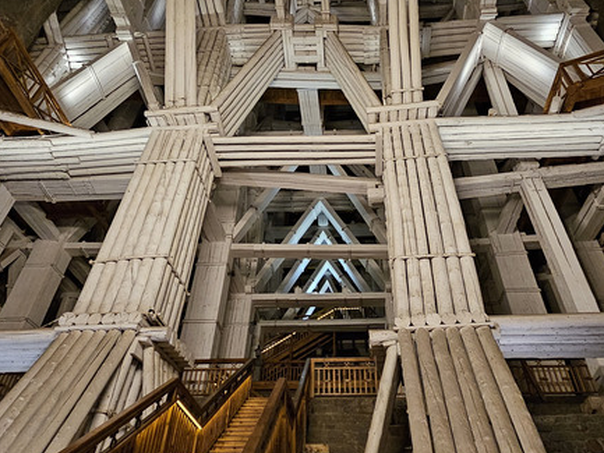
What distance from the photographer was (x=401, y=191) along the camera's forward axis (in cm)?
742

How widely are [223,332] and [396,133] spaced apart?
7.24 metres

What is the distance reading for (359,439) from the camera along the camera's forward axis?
6.45 metres

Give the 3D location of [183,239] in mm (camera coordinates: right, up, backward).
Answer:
(-1875, -151, -7364)

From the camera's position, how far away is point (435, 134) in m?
8.09

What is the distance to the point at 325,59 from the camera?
10.3 metres

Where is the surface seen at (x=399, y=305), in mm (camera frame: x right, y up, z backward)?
(1285, -998, -6150)

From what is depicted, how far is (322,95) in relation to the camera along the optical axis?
45.5ft

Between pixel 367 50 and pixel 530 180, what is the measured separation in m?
4.70

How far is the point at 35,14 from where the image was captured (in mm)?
9655

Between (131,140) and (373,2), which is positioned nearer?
(131,140)

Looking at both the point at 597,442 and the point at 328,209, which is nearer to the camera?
the point at 597,442

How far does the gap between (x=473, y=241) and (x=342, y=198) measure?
520cm

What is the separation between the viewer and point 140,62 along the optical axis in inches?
422

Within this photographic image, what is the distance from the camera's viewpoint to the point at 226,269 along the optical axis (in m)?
12.1

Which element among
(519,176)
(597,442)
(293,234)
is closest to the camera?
(597,442)

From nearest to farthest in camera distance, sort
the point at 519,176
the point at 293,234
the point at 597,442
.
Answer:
1. the point at 597,442
2. the point at 519,176
3. the point at 293,234

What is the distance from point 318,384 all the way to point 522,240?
20.3 ft

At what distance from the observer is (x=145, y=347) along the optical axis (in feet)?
19.7

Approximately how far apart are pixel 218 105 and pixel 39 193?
14.0ft

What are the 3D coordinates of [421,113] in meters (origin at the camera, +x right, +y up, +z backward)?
(2.26, 2.16, -8.39)

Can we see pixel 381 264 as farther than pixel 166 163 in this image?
Yes

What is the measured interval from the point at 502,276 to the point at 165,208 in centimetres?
814
